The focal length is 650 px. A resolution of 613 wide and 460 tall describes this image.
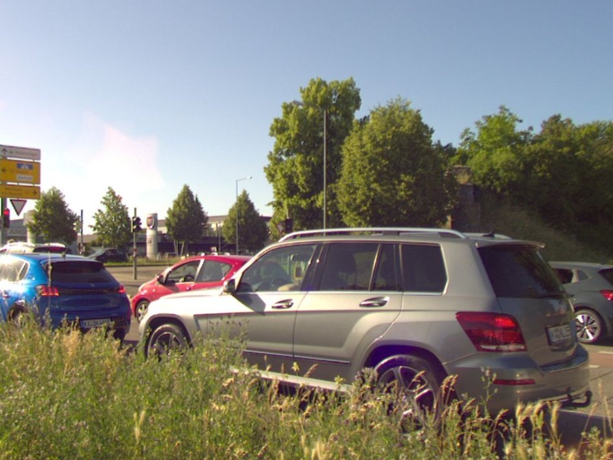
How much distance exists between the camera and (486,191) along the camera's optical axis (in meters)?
37.3

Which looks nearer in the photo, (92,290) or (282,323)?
(282,323)

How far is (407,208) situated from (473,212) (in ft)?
11.3

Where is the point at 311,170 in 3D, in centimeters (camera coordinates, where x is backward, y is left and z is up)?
(-4253, -20, 370)

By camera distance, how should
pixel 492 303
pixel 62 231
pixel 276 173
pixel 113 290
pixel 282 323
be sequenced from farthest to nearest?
1. pixel 62 231
2. pixel 276 173
3. pixel 113 290
4. pixel 282 323
5. pixel 492 303

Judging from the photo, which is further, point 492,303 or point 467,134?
point 467,134

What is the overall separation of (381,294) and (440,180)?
23743mm

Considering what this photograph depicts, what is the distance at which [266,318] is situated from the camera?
5.93 m

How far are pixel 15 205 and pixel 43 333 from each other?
69.1ft

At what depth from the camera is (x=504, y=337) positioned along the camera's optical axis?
4.90 meters

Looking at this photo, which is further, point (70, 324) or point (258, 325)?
point (70, 324)

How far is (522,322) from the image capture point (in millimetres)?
4926

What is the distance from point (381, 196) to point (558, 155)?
1872cm

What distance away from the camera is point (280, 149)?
44881 millimetres

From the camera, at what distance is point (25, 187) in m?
27.6

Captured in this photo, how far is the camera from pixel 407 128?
90.1ft

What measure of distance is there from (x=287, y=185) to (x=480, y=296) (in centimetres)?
3816

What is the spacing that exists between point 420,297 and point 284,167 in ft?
134

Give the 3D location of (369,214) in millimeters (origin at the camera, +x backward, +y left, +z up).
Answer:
(-26769, -2425, 572)

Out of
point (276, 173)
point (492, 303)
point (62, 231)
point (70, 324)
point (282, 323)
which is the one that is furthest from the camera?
point (62, 231)

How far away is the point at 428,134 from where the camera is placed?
29.4 metres

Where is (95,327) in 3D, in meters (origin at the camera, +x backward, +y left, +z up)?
(-8.94, 3.00, -1.35)

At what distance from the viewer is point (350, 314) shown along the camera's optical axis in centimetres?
552
